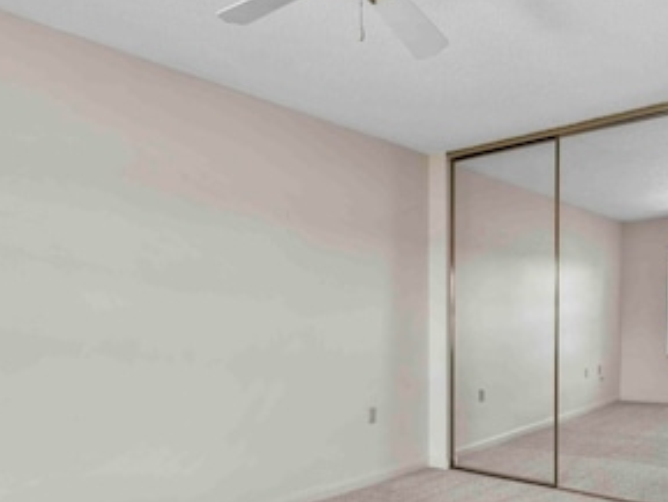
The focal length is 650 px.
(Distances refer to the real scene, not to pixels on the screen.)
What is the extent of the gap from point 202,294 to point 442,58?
170cm

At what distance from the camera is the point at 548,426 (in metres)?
4.37

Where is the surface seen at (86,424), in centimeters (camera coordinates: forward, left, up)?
(302, 111, -80)

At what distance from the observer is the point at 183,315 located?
341 cm

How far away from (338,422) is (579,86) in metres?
2.45

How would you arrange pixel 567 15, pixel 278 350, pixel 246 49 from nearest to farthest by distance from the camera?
pixel 567 15 → pixel 246 49 → pixel 278 350

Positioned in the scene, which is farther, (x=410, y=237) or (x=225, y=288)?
(x=410, y=237)

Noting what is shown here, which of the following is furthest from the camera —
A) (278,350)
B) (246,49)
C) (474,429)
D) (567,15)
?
(474,429)

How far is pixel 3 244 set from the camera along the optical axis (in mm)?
2852

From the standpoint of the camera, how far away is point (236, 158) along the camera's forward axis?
3718 millimetres

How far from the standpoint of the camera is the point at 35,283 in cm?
293

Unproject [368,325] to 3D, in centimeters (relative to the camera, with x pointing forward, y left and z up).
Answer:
(440, -25, -51)

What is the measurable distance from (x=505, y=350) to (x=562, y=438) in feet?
2.47

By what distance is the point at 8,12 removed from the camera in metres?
2.97

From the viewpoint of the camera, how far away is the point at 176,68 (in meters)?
3.49

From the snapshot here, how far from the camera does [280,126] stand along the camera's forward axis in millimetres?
3964

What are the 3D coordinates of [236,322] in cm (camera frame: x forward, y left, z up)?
(364, 52, -41)

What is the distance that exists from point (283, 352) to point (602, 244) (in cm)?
240

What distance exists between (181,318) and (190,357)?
0.21 metres

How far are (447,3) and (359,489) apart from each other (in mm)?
2948

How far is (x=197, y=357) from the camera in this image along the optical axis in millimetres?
3441

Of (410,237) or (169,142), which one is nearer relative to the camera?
(169,142)

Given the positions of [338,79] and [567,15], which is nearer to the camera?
[567,15]
